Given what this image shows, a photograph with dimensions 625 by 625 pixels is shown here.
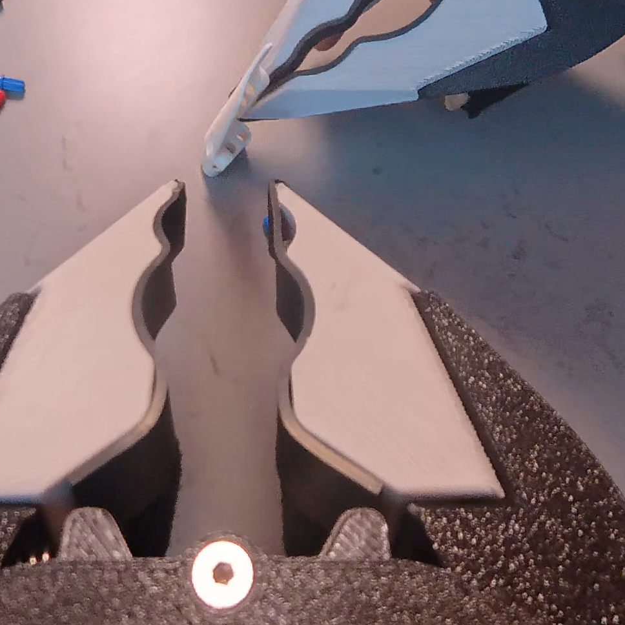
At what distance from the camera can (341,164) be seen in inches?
8.31

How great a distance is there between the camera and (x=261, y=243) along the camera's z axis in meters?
0.19

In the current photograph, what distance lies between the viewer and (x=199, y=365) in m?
0.17

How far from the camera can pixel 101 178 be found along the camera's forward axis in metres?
0.18

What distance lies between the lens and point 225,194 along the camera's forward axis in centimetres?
19.2

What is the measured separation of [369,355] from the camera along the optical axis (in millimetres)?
87

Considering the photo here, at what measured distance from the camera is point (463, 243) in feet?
0.71

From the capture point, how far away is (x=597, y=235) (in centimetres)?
23.5
